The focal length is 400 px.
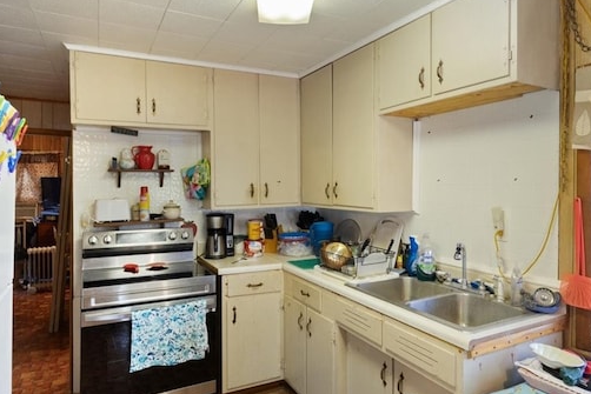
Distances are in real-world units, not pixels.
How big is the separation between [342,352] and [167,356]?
3.28 ft

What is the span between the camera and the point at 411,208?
2492 millimetres

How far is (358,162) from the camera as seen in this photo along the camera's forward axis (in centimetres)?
251

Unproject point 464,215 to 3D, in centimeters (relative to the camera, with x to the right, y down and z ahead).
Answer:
(92, 10, 219)

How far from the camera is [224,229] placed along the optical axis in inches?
117

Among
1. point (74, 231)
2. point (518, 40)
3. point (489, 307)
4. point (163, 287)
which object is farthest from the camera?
point (74, 231)

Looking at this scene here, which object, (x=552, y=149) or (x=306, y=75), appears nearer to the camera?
(x=552, y=149)

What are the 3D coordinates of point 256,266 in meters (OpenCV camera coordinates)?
(-0.27, 0.47, 2.69)

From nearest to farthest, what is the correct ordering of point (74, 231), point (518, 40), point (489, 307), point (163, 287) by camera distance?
point (518, 40)
point (489, 307)
point (163, 287)
point (74, 231)

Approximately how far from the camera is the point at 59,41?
242 centimetres

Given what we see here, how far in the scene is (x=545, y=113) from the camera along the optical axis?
178 cm

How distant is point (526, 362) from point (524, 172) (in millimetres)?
857

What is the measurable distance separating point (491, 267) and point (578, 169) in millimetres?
627

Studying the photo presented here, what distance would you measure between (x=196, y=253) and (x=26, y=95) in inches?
99.3

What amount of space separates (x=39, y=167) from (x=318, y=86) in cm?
554

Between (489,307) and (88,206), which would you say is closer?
(489,307)

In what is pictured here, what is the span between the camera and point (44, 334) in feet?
12.9

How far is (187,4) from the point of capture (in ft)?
6.29

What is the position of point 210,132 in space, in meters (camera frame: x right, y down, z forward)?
(-0.62, -0.47, 2.90)

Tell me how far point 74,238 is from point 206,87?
139 cm

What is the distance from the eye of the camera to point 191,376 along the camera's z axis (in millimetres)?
2399

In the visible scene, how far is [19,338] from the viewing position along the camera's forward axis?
3835 millimetres
